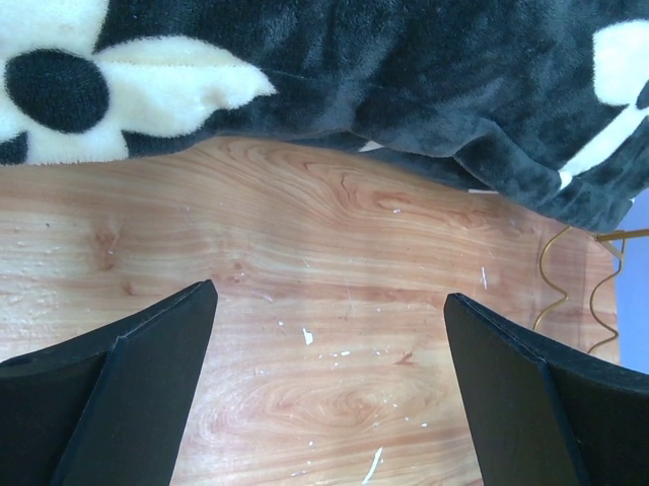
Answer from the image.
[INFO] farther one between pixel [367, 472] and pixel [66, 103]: Pixel [367, 472]
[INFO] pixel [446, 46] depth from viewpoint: 0.196 meters
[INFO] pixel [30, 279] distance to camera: 0.233 meters
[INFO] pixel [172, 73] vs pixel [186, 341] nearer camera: Pixel [186, 341]
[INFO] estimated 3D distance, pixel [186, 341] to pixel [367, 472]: 0.300 meters
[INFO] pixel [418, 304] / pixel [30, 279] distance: 0.326 meters
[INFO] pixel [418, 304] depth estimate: 0.411 meters
